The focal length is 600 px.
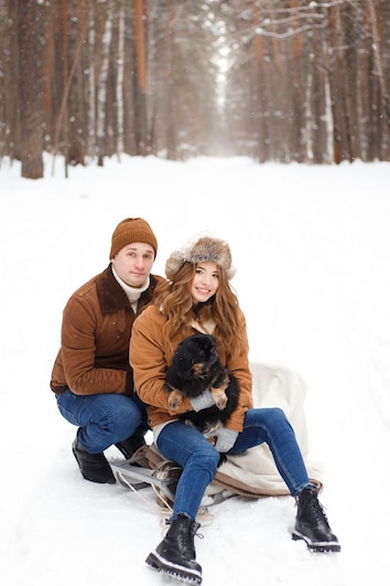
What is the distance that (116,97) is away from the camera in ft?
75.6

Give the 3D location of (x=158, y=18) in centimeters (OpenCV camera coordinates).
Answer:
(-178, -1319, 2879)

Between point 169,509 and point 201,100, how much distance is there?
5152 centimetres

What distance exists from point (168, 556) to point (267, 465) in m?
0.97

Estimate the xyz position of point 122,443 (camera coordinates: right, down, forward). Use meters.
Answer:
(-0.47, 0.98, 3.95)

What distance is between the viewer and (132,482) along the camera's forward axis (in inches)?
145

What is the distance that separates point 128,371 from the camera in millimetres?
3653

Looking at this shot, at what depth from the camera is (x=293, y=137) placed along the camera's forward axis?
30.1 metres

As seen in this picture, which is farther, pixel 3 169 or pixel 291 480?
pixel 3 169

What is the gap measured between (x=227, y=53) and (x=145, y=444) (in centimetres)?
3316

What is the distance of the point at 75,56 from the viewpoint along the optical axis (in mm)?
15711

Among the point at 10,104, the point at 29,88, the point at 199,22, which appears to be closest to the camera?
the point at 29,88

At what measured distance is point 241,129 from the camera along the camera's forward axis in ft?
191

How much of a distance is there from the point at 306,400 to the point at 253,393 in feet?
3.12

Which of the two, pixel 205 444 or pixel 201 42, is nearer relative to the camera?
pixel 205 444

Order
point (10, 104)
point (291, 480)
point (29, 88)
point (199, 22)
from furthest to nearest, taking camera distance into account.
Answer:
point (199, 22) → point (10, 104) → point (29, 88) → point (291, 480)

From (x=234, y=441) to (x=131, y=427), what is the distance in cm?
61

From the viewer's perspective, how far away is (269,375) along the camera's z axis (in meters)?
4.04

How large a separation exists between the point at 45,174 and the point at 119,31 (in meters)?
8.92

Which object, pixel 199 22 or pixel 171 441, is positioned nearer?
pixel 171 441

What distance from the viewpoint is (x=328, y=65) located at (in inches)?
777

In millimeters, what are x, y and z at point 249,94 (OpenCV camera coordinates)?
(3650, -13270, 40138)

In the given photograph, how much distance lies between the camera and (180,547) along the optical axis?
2837mm
